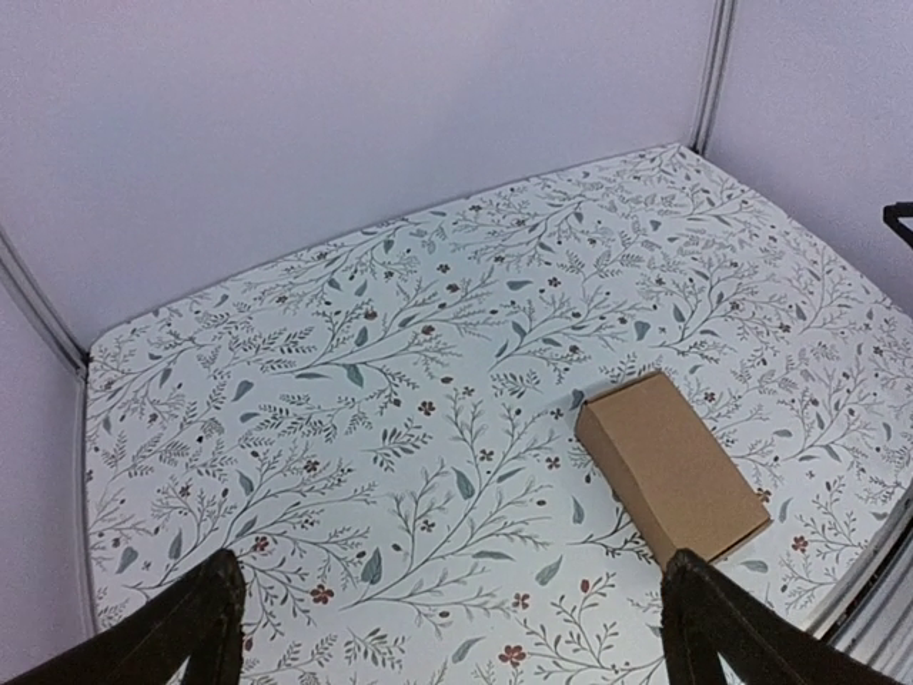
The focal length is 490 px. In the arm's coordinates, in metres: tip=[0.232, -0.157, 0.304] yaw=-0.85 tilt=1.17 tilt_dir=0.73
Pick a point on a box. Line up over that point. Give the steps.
Box: at (679, 485)
Spot straight below the gripper: (463, 667)
Gap right in the image ≈ 0.178 m
Gap up in the image ≈ 0.125 m
Image right, in the arm's axes = (cos(yaw), sin(yaw)) = (cos(-0.85), sin(-0.85)) = (0.660, -0.751)
Image up, in the arm's axes = (-sin(yaw), cos(yaw)) = (0.751, 0.660)
Move = gap right × image right + gap up × image up = 0.178 × (0.660, -0.751) + 0.125 × (0.751, 0.660) = (0.211, -0.051) m
New position = tip + move = (0.232, -0.157) + (0.211, -0.051) = (0.443, -0.208) m
Length of the move = √(0.211² + (-0.051)²) = 0.217 m
Lined up before moving (within 0.02 m)? 0.217 ≥ 0.02, so no
